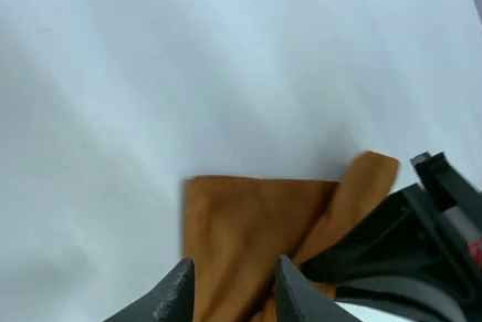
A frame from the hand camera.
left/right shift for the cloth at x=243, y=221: right: 7 millimeters
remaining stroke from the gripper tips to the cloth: 85 millimeters
